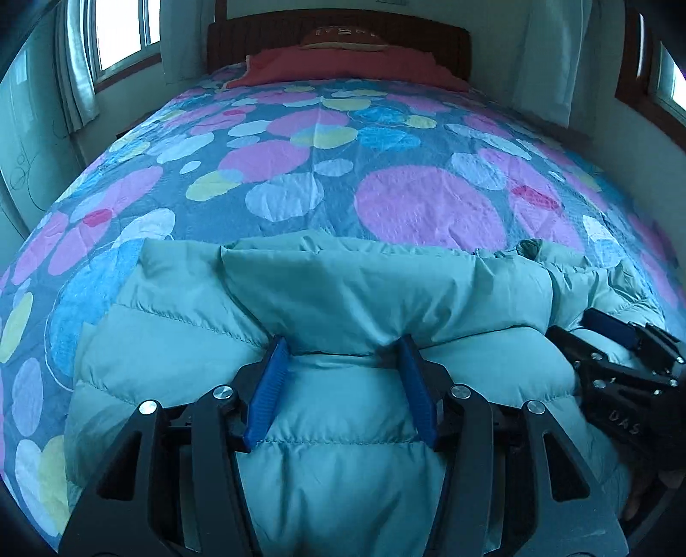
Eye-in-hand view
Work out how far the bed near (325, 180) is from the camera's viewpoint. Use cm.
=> It's 26.2cm away.
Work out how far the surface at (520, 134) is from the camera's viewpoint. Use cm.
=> It's 49.3cm away.
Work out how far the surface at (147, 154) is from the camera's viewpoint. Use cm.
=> It's 36.0cm away.
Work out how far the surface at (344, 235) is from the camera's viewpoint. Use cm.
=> It's 20.8cm away.
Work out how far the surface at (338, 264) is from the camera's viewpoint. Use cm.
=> It's 11.2cm away.
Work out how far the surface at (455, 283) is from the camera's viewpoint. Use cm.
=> It's 11.2cm away.
